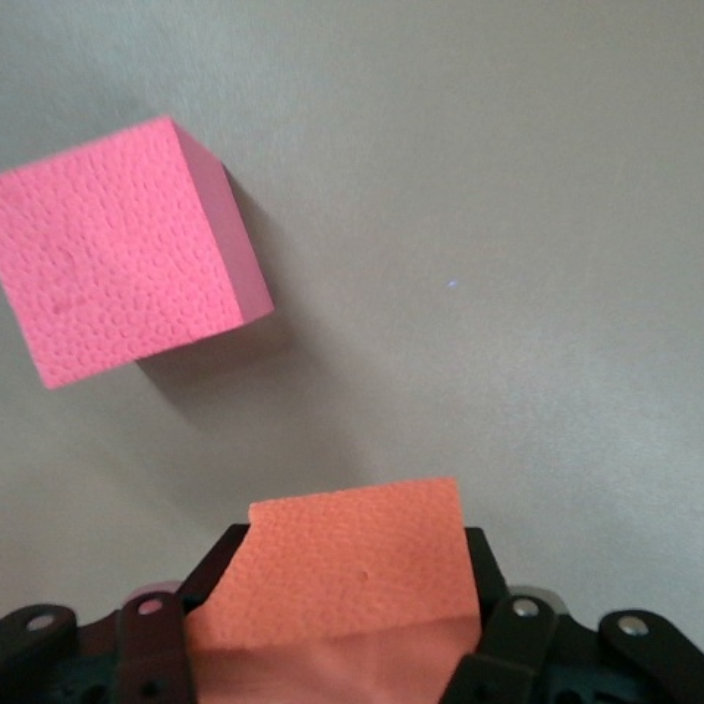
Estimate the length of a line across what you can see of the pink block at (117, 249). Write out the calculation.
Actual size ≈ 5.9 cm
Edge pixels: (81, 145), (153, 353)
Size in pixels = sqrt((153 - 81)^2 + (353 - 145)^2) = 220 px
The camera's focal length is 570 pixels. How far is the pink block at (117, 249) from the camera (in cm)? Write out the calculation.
Distance = focal length * actual size / size in pixels = 570 * 5.9 / 220 = 15.3 cm
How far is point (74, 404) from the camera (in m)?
0.222
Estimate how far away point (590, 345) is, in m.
0.230
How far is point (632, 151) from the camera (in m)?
0.220
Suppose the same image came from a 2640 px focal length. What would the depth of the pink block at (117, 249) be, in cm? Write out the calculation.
Distance = focal length * actual size / size in pixels = 2640 * 5.9 / 220 = 70.8 cm
